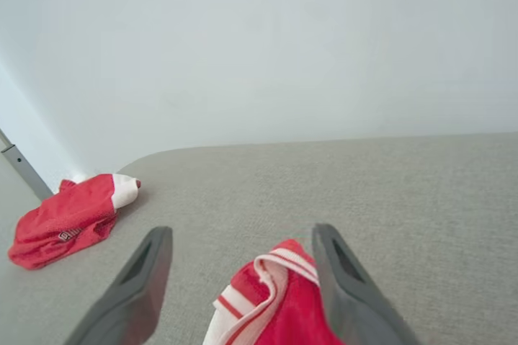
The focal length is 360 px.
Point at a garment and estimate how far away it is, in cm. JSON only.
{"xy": [72, 221], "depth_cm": 43.2}
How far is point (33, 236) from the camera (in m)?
0.438
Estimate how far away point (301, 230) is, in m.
0.318
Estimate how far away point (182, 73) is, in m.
0.729
